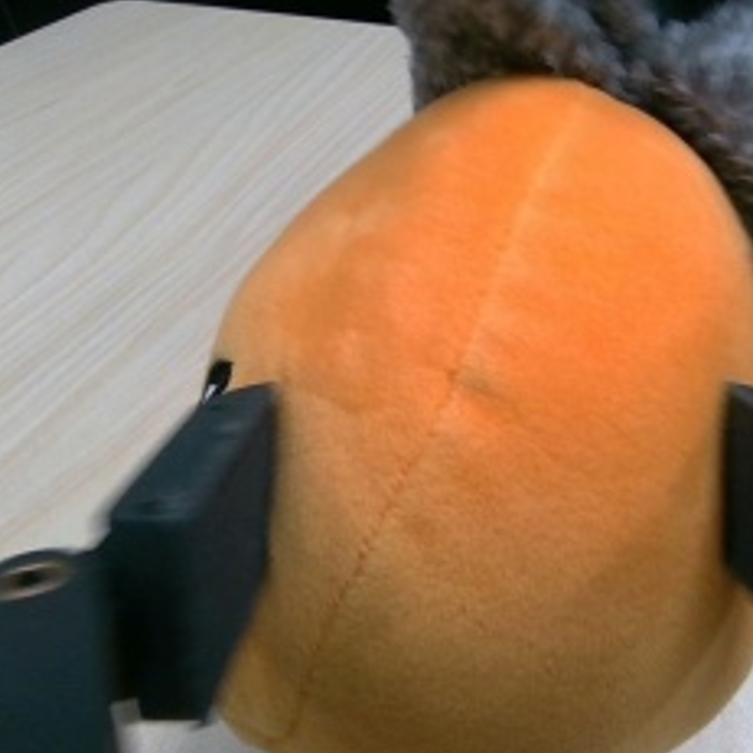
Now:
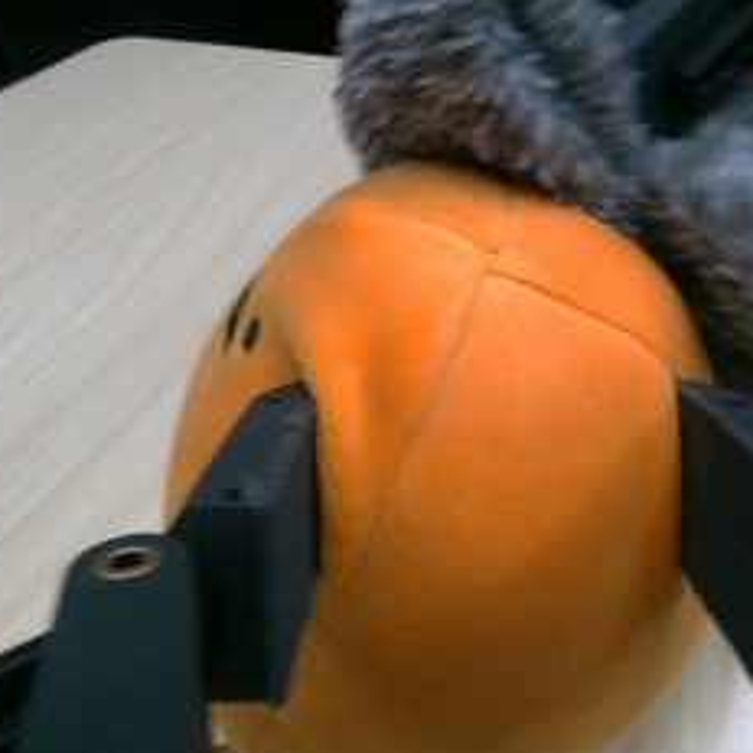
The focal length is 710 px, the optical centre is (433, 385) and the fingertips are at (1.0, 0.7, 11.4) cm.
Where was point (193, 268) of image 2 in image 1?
[182, 223]
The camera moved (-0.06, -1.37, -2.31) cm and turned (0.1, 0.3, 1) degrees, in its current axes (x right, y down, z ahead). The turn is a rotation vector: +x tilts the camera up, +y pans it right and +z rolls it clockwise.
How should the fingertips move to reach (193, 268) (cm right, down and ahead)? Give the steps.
In image 1: (182, 223)
Lens distortion: small
Corrected for the turn = (182, 223) rotated by (-0.1, -0.3, -1) degrees = (175, 228)
Shift in y = 228 − 268 = -40 px
Pixels from centre = 228 − 385 = -157 px
Depth = (focal length × move down − pixels from centre × move ahead) ÷ shift = (710 × (-1.37) − (-157) × (-2.31)) ÷ (-40) = (-972.7 − 362.67) ÷ (-40) = -1335.37 ÷ (-40) = 33.4 cm
Right of the camera = (x − centre x) × depth ÷ focal length = (193 − 433) × 33.4 ÷ 710 = -11.3 cm
Down from the camera = (y − centre y) × depth ÷ focal length = (268 − 385) × 33.4 ÷ 710 = -5.5 cm
From the fingertips = (right, down, depth) − fingertips = (-11.3, -5.5, 33.4) − (1.0, 0.7, 11.4) = (-12.3, -6.2, 22.0) cm
Between the fingers? no
